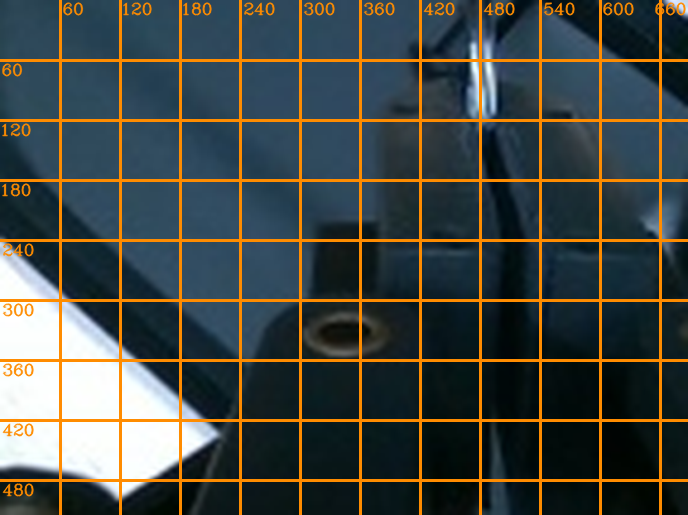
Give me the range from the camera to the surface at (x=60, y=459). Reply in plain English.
I'd estimate 309 mm.
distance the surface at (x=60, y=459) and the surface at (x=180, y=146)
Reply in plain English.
Looks like 95 mm.
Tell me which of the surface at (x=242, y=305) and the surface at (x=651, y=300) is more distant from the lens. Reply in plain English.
The surface at (x=242, y=305) is further away.
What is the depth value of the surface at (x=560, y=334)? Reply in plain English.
About 79 mm from the camera.
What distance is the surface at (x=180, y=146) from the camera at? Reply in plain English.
Close to 303 mm.
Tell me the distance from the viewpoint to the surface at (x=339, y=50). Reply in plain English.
About 295 mm.
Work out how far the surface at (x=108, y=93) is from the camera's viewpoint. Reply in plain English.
308 mm, roughly.
